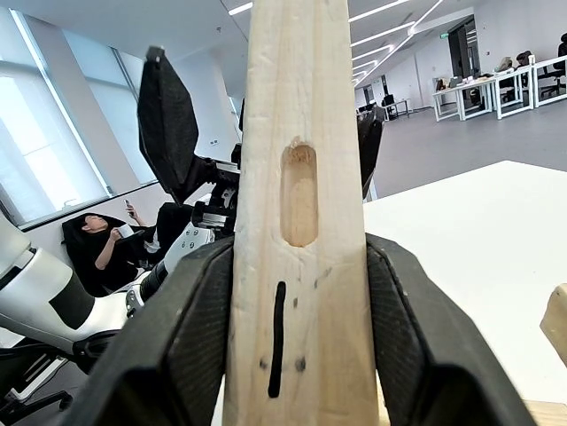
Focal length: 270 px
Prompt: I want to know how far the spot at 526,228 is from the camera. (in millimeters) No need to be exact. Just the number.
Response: 409

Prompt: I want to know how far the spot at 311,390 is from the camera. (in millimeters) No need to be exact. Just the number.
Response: 70

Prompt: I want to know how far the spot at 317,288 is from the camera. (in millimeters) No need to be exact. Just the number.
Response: 76

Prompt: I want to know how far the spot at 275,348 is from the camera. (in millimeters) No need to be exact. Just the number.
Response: 72

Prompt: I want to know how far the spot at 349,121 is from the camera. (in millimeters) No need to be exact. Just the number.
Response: 91

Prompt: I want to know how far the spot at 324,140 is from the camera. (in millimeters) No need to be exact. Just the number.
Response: 89

